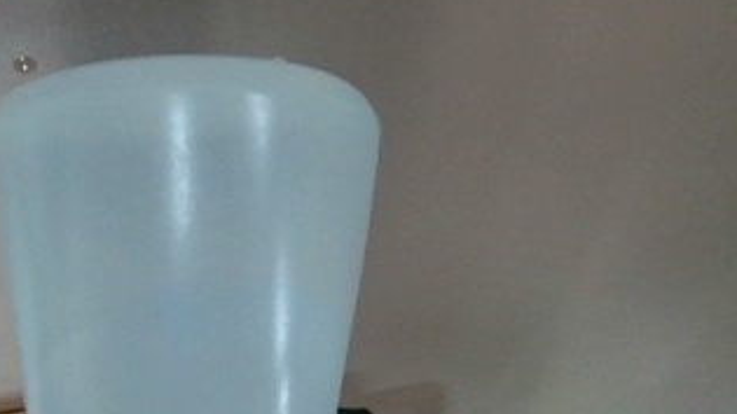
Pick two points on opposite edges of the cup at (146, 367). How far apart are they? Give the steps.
Physical span ≈ 5.0 cm
Edge pixels: (24, 367), (342, 367)
Span in the image = 342 - 24 = 318 px
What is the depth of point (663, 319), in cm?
62.0
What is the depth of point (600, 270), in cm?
56.1
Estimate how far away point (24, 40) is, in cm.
35.1
